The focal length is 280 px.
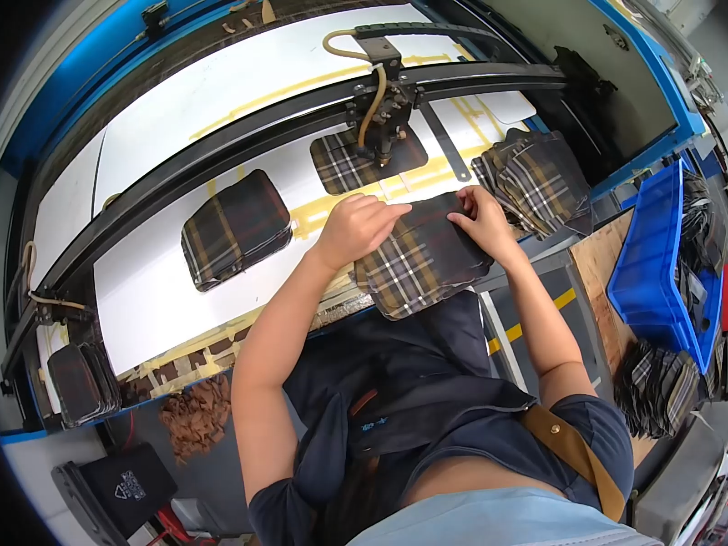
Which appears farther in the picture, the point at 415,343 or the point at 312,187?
the point at 415,343

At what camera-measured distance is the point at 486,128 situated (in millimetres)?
495

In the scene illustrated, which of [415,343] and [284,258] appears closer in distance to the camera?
[284,258]

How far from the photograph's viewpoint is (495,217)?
0.373m

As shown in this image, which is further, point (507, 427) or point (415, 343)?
point (415, 343)

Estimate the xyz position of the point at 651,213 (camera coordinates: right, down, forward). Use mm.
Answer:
(769, -164, 437)

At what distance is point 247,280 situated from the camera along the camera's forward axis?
428 millimetres

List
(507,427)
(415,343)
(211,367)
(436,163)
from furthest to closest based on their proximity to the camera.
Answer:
(415,343), (436,163), (211,367), (507,427)

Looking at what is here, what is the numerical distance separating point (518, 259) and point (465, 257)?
0.312 ft

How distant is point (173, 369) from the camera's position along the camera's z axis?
0.392 metres

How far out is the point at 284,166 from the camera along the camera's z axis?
0.466 metres

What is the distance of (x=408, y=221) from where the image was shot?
44.0cm

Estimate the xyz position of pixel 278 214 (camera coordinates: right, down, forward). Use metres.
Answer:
(-0.141, -0.094, 0.436)

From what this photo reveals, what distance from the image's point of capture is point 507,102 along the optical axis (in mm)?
494

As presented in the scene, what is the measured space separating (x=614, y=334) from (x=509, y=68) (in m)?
0.620

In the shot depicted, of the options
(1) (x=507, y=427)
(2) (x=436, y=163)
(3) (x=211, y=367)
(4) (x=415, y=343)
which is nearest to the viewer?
(1) (x=507, y=427)

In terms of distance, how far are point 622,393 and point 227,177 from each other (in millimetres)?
944

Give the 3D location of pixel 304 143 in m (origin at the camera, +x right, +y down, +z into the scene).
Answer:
(-0.116, -0.238, 0.474)

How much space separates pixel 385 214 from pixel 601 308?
0.533 meters

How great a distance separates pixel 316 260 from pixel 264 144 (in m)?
0.177

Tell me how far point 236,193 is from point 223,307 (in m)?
0.191

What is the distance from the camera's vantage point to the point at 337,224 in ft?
1.207

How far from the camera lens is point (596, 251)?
0.475m
